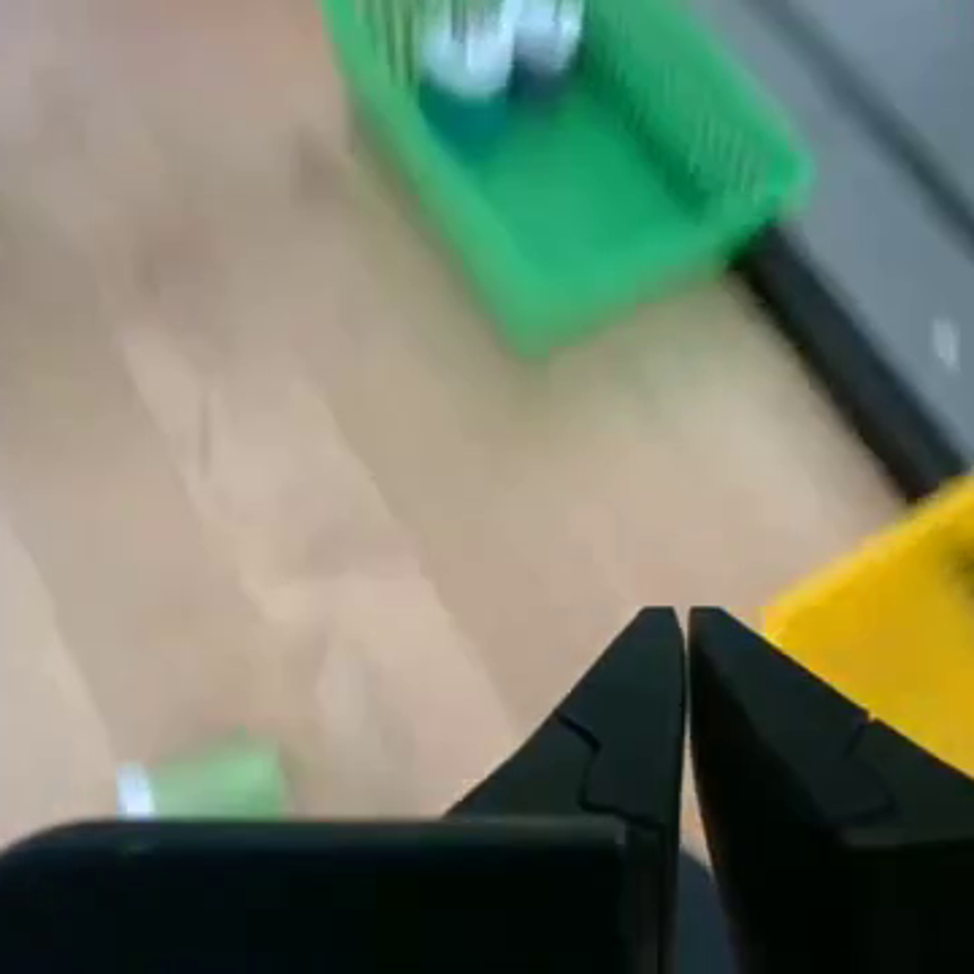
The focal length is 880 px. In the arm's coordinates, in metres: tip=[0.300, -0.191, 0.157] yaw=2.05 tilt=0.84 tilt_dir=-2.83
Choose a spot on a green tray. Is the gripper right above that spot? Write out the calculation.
Green tray: at (550, 136)
Where the gripper would land: (533, 804)
Error right in the picture: about -0.005 m
Error up in the picture: about 0.246 m
Picture right, in the arm's axes = (cos(yaw), sin(yaw)) = (cos(2.05), sin(2.05)) = (-0.461, 0.887)
Picture up, in the arm's axes = (-sin(yaw), cos(yaw)) = (-0.887, -0.461)
Move = error right * picture right + error up * picture up = -0.005 * (-0.461, 0.887) + 0.246 * (-0.887, -0.461) = (-0.216, -0.118) m
Goal = tip + move = (0.300, -0.191) + (-0.216, -0.118) = (0.084, -0.309) m
Length of the move = sqrt((-0.216)^2 + (-0.118)^2) = 0.246 m
Lined up (within 0.02 m)? 0.246 >= 0.02, so no
